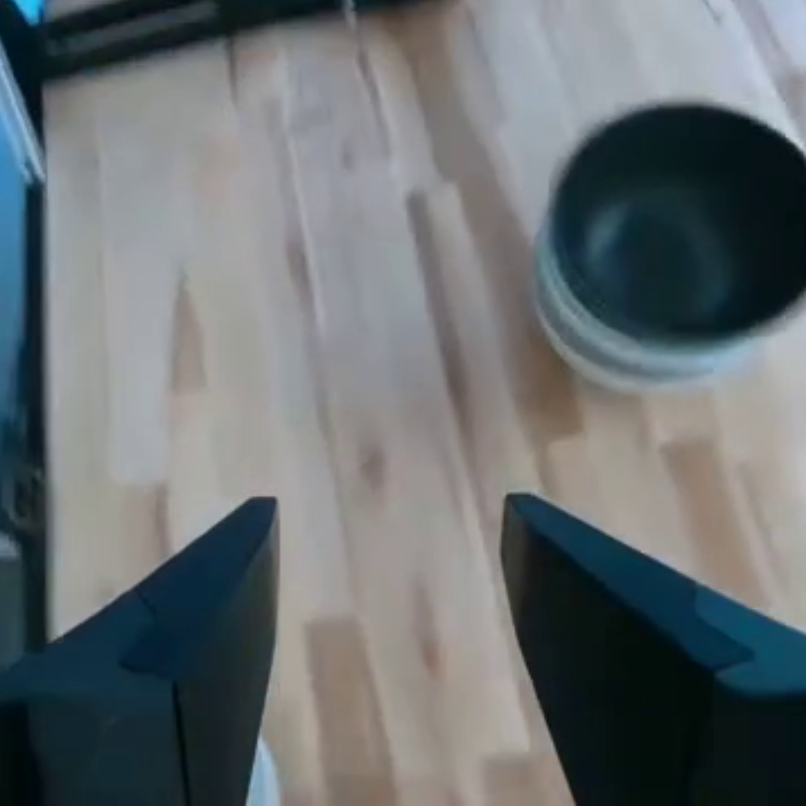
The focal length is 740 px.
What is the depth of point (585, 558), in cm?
8.2
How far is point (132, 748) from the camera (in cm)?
5.0
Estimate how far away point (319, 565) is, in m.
0.530
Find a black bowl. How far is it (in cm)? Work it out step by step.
Location: (689, 220)
Opposite edges: (689, 104), (689, 342)
Span in pixels = 342 - 104 = 238 px
Physical span ≈ 14.2 cm
Distance = focal length × physical span / span in pixels = 740 × 14.2 / 238 = 44.2 cm
